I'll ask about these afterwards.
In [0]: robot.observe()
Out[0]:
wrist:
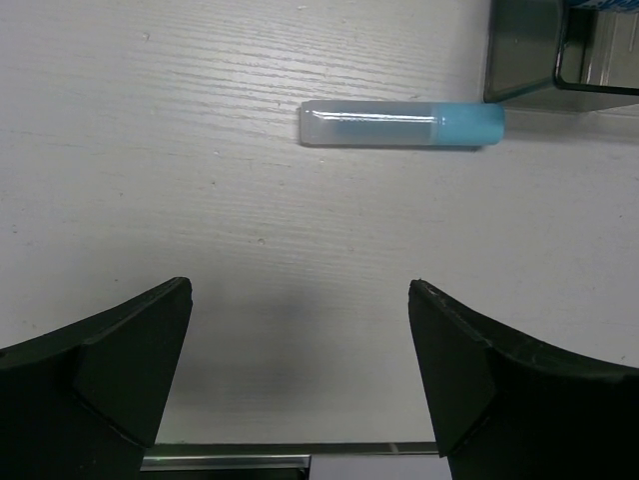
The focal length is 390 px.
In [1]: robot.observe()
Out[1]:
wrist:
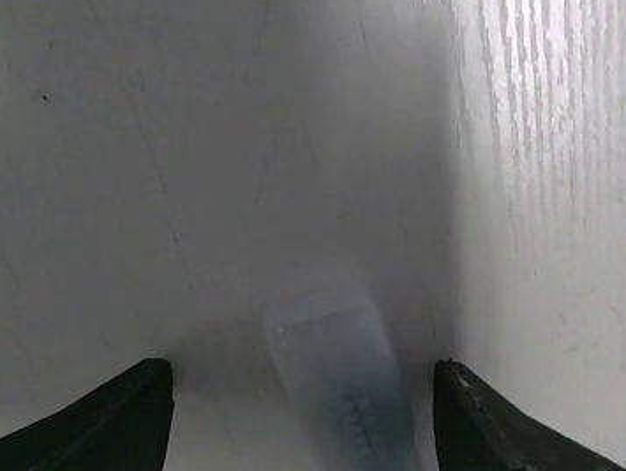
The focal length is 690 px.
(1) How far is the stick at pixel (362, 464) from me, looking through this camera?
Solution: Maybe 0.143 m.
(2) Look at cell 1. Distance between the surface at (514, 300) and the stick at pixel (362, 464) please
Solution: About 0.047 m apart.
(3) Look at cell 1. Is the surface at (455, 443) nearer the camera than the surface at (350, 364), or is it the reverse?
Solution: The surface at (455, 443) sits closer.
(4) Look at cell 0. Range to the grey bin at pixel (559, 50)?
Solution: 0.174 m from the camera.
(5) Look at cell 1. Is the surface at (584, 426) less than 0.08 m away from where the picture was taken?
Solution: nope
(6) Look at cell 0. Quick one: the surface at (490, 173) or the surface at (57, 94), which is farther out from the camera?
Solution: The surface at (490, 173) is further away.
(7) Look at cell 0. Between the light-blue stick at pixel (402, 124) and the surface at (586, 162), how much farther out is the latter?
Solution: by 0.039 m
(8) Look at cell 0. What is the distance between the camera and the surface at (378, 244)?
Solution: Looks like 0.243 m.
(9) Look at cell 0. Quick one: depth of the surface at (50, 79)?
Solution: That's 0.200 m.
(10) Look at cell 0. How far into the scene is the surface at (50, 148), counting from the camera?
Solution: 0.206 m.
